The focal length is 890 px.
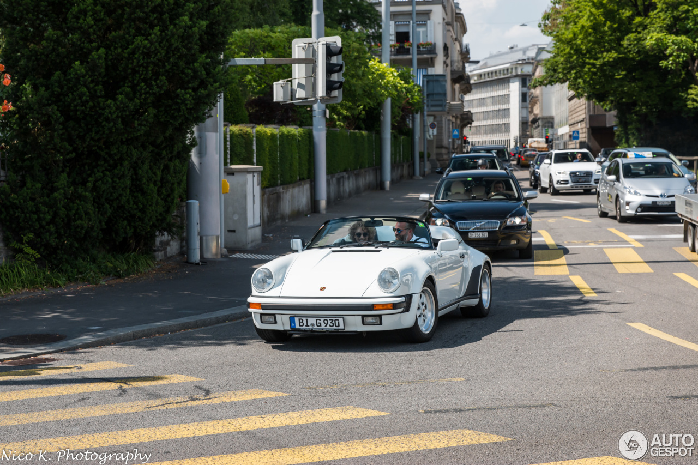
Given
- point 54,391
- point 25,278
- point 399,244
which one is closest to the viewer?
point 54,391

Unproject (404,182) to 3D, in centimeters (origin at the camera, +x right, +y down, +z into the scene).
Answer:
(296, -266, 4703)

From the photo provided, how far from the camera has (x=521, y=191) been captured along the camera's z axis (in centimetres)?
1612

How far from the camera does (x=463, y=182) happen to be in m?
16.4

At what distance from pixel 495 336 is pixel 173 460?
456 cm

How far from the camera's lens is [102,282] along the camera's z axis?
40.2 feet

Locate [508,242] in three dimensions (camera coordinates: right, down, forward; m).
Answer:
(2.67, 0.16, 14.87)

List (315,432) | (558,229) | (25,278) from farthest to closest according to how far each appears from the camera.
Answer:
(558,229)
(25,278)
(315,432)

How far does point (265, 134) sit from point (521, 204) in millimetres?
7272

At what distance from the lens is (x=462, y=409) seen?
5.66 meters

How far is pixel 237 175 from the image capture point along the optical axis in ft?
54.7

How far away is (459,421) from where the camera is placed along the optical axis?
5.35 m

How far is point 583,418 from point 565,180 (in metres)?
30.4

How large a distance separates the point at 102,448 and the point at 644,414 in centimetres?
320

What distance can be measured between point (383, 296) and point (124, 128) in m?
5.82

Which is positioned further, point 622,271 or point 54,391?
point 622,271

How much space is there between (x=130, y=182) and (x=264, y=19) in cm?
2847

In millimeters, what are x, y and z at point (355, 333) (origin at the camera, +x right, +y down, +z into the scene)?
(56, 901, 7918)

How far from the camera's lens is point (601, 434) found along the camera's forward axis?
4.99 meters

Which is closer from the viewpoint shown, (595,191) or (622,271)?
(622,271)

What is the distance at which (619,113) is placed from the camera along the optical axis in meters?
57.2

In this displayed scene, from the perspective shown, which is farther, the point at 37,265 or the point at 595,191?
the point at 595,191

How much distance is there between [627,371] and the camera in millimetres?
6719
